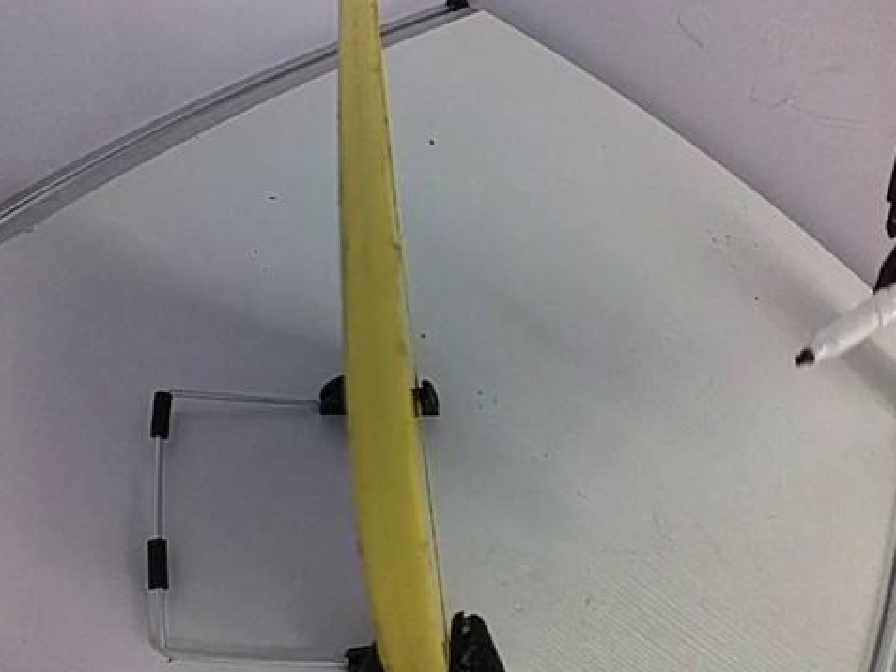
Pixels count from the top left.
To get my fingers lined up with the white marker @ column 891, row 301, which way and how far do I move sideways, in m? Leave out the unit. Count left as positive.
-0.126
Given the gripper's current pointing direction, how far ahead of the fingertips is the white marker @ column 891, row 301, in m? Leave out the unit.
0.074
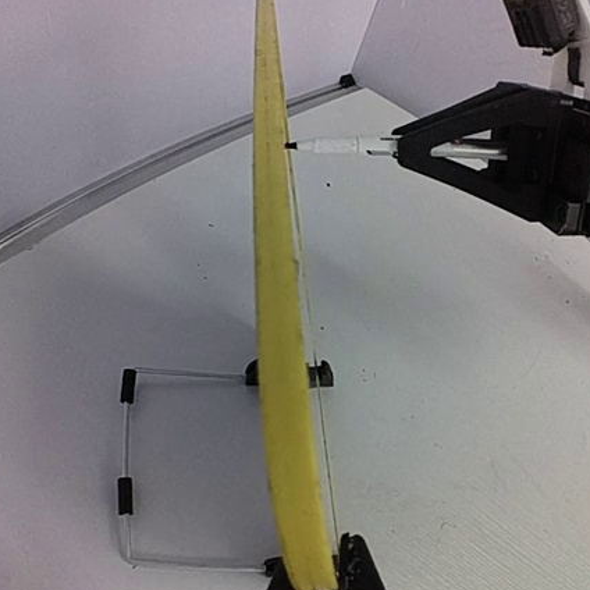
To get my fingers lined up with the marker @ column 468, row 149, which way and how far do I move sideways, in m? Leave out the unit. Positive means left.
-0.068
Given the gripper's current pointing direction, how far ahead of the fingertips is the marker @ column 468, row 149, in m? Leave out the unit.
0.171
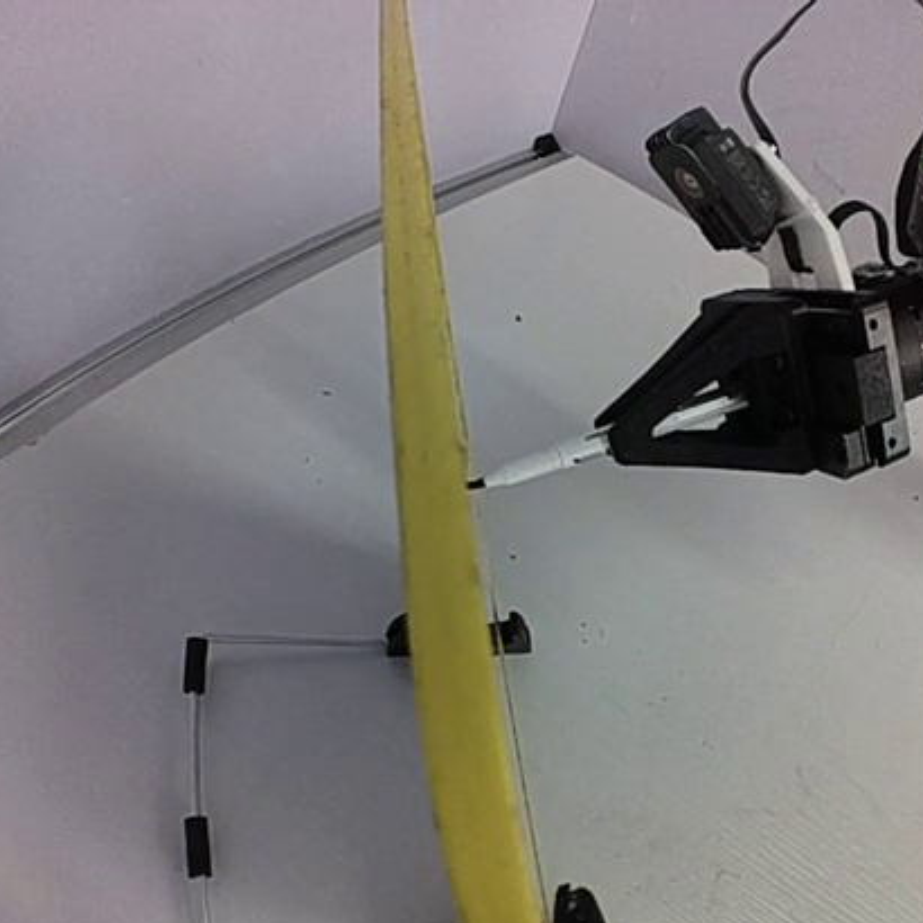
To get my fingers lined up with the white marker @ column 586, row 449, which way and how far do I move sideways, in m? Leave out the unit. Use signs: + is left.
-0.016
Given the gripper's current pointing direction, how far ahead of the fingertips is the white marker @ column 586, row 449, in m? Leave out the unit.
0.201
